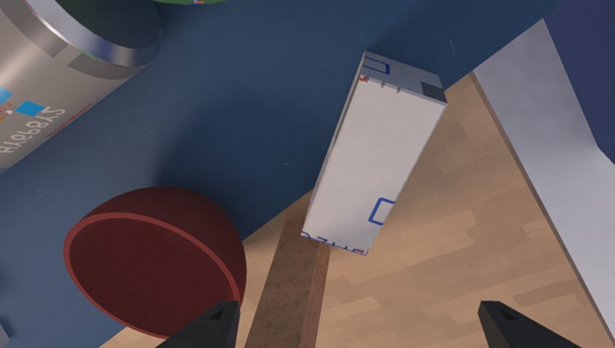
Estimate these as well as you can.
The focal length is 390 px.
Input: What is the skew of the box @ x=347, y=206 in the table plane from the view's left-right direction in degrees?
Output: 74
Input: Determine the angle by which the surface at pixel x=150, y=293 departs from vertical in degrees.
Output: 18
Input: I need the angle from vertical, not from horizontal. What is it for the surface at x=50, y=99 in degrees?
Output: 45
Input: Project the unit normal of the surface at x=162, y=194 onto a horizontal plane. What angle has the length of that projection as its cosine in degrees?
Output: 17
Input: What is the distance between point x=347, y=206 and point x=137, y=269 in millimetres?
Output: 128
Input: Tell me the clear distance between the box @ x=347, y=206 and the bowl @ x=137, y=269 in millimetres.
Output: 30
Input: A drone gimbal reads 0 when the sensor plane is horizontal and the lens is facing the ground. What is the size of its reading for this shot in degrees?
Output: 34
